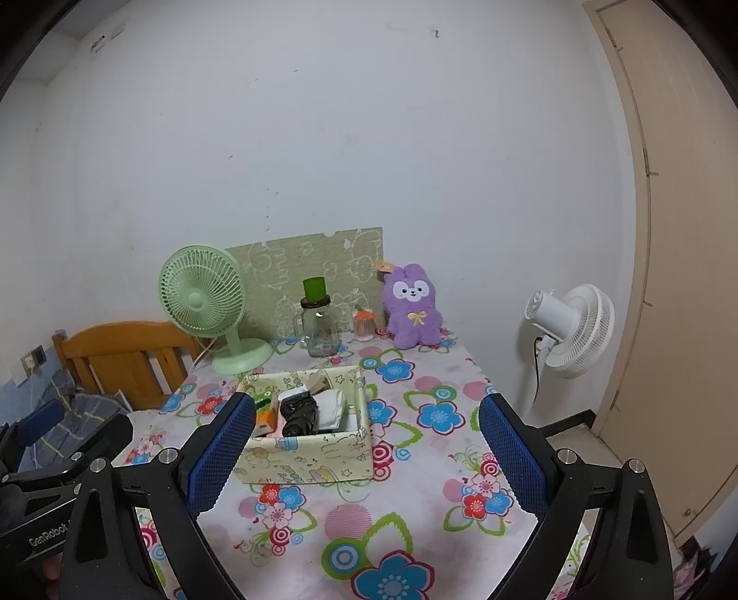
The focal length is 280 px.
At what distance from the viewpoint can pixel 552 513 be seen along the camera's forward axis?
0.147 feet

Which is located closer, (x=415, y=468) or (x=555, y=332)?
(x=415, y=468)

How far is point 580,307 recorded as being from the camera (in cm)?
64.3

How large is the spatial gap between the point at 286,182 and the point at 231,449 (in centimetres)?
71.5

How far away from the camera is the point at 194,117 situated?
547mm

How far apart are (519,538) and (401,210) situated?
73.1cm

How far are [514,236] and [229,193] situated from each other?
2.719 feet

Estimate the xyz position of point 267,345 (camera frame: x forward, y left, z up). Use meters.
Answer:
(0.733, 0.268, -0.078)

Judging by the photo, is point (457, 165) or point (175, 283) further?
point (457, 165)

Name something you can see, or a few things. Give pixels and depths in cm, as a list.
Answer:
- white floor fan (572, 328): 64.4 cm
- patterned cloth box (314, 455): 30.7 cm
- purple plush rabbit (414, 305): 67.4 cm
- green desk fan (208, 305): 52.7 cm

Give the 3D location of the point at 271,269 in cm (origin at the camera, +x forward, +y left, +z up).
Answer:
(73.9, 25.9, 12.6)

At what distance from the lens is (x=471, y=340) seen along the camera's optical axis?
2.819 ft

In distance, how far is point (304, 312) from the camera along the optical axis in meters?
0.653

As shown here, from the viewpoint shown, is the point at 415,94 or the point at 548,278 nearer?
the point at 415,94

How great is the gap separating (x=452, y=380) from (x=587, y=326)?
43.6 centimetres

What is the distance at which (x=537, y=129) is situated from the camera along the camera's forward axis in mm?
627

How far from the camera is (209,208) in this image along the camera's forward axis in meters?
0.659

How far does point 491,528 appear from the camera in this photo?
237mm
